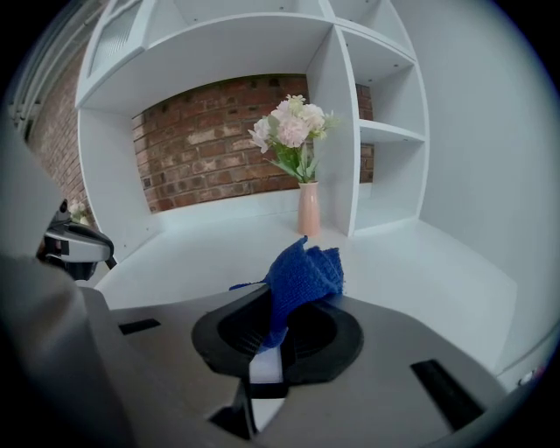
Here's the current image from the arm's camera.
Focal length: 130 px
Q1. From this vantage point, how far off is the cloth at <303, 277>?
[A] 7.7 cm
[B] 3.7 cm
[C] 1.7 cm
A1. [A] 7.7 cm

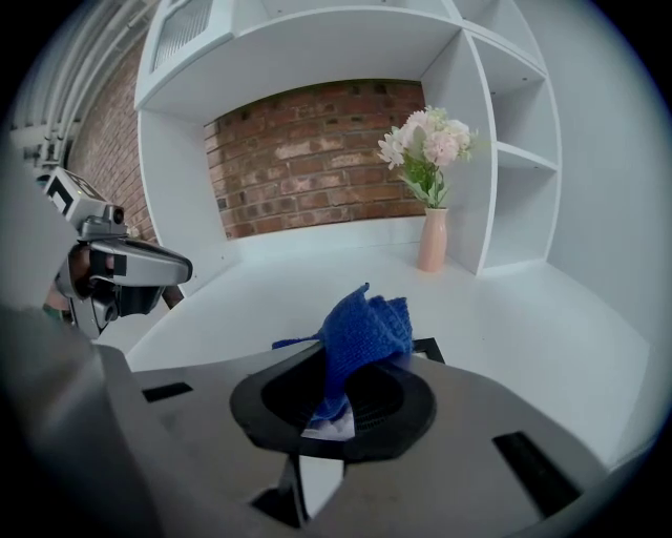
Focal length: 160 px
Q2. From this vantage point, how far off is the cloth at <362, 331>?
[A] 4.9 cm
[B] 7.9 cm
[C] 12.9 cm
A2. [B] 7.9 cm

